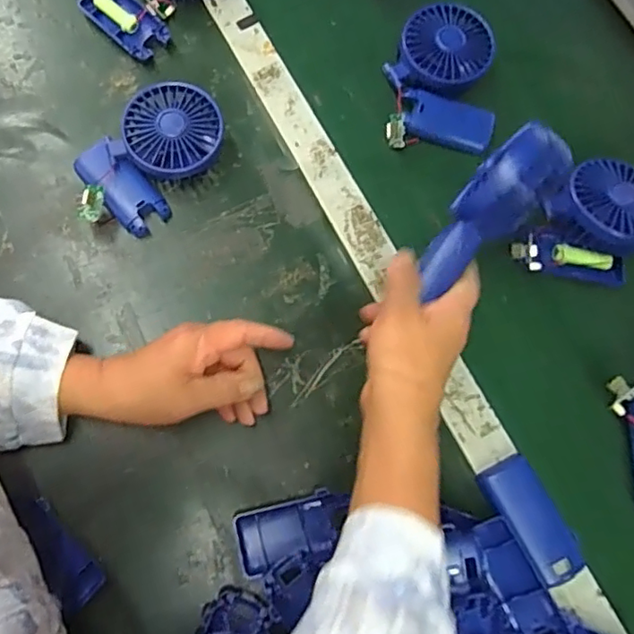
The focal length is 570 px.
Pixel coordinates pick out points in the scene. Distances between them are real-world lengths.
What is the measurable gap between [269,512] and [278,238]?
22.7 cm

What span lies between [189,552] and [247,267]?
0.23 metres

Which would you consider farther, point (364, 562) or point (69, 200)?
point (69, 200)

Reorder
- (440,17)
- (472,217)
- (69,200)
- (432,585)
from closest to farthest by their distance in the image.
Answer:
(432,585)
(472,217)
(69,200)
(440,17)

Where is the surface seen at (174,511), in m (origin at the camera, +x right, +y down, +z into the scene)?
(-0.116, 0.152, 0.461)

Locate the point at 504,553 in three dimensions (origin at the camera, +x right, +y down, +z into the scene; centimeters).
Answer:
(13.2, 16.9, 45.9)

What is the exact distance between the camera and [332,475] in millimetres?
479

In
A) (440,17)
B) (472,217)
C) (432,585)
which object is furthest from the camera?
(440,17)

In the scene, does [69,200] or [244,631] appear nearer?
[244,631]

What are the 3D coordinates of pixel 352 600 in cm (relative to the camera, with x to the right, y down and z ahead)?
(1.5, 14.6, 32.2)

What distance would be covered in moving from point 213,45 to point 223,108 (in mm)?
70

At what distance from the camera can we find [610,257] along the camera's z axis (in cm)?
54.7

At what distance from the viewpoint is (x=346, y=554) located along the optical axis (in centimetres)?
34.4

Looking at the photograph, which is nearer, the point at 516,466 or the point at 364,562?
the point at 364,562

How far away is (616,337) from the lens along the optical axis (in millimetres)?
566

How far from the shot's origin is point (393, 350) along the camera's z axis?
15.17 inches

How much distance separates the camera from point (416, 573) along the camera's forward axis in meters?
0.33

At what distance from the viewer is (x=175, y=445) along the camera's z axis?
47.4cm

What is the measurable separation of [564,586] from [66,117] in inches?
22.52

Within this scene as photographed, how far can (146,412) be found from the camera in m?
0.41

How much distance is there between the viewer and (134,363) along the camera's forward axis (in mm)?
415

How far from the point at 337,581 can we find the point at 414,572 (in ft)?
0.14

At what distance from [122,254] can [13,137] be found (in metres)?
0.15
